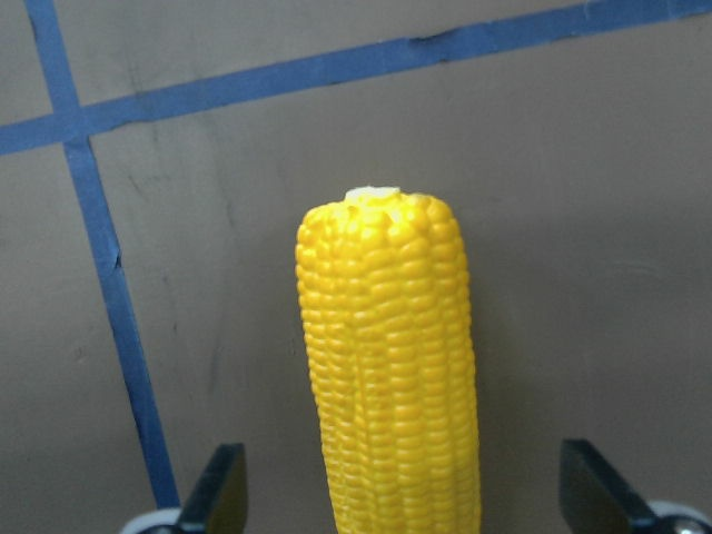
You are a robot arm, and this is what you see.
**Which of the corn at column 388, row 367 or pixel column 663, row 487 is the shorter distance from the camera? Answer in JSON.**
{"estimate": "corn at column 388, row 367"}

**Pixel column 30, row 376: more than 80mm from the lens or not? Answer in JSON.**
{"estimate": true}

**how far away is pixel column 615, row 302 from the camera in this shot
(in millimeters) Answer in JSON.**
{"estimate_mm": 176}

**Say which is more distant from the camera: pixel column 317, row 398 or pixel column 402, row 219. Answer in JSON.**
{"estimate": "pixel column 317, row 398"}

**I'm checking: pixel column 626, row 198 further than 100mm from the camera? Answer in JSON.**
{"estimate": true}

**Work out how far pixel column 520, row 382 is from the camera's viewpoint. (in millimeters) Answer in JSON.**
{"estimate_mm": 184}

